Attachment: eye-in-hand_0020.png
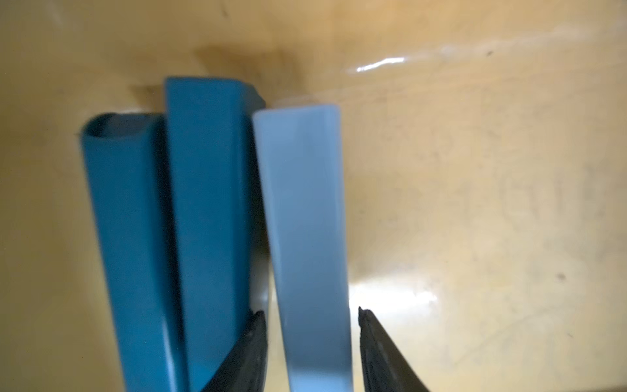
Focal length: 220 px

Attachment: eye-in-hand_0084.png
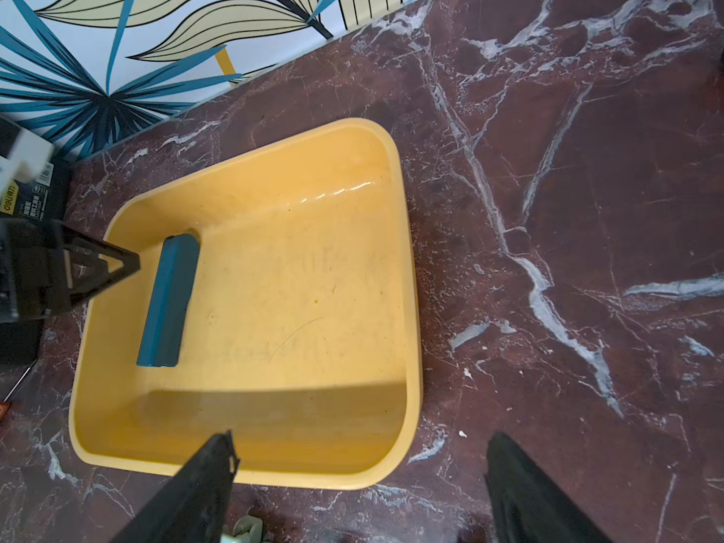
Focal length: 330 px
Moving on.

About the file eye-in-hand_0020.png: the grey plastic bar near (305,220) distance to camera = 7.0 cm
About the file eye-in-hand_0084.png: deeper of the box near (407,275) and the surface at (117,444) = The surface at (117,444)
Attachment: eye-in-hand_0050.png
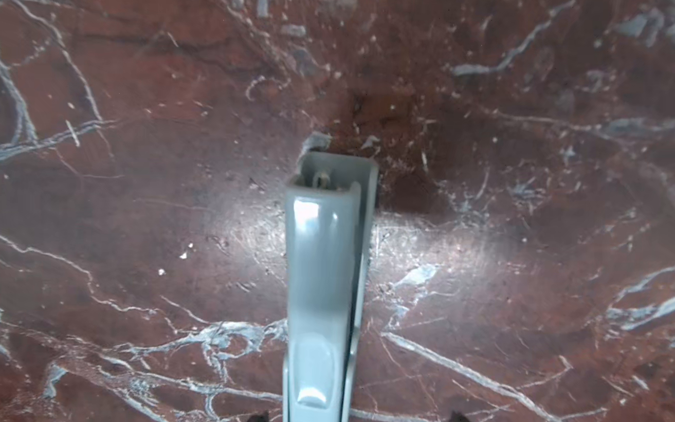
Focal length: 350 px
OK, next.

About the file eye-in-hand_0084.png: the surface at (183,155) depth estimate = 47.0 cm
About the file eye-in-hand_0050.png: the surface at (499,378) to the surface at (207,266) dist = 13.9 cm
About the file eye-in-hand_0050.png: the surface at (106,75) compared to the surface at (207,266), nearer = The surface at (106,75)
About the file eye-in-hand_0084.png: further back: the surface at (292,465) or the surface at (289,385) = The surface at (289,385)
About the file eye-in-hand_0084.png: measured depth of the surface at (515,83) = 29.7 cm
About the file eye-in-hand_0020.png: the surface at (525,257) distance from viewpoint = 10.5 cm
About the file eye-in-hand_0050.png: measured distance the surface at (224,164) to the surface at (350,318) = 7.2 cm
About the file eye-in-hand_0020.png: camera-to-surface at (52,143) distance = 9.3 cm
